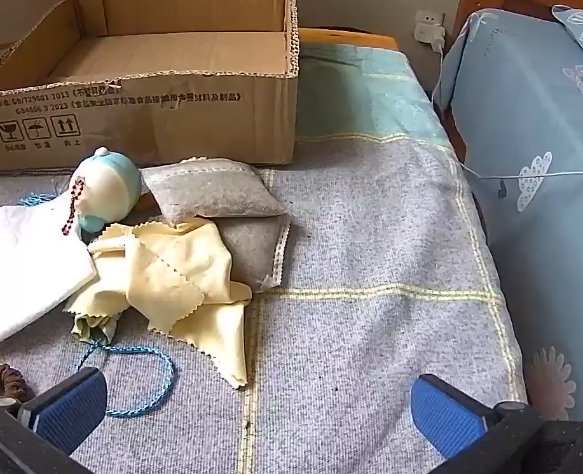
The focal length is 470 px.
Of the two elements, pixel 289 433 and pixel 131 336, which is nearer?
pixel 289 433

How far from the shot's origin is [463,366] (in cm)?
24.5

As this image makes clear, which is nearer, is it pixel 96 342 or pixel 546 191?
pixel 96 342

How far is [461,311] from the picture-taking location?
0.884ft

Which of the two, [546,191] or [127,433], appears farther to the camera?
[546,191]

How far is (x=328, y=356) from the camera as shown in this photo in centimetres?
24.2

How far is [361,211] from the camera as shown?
0.32 metres

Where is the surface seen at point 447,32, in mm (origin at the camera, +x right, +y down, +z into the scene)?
(470, -612, 1266)

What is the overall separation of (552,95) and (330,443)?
31.18 inches

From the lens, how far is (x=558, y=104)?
72.0 centimetres

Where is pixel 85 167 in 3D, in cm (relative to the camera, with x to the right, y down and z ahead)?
(-12.7, -4.5, 27.3)

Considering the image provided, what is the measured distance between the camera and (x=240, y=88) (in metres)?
0.29

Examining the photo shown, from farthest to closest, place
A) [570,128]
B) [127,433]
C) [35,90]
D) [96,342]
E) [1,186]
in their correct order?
1. [570,128]
2. [1,186]
3. [35,90]
4. [96,342]
5. [127,433]

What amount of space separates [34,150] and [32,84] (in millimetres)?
118

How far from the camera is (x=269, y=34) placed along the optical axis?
49.3 cm

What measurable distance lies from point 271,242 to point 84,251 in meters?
0.11

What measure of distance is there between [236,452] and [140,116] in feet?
0.73

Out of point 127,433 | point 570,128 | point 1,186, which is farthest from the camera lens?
point 570,128

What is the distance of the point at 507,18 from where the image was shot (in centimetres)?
98.0

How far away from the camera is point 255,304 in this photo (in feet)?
0.87

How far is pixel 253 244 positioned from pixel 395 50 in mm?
359

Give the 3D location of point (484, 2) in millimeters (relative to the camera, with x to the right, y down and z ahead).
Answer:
(498, -601, 1031)

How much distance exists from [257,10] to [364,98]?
0.554 ft
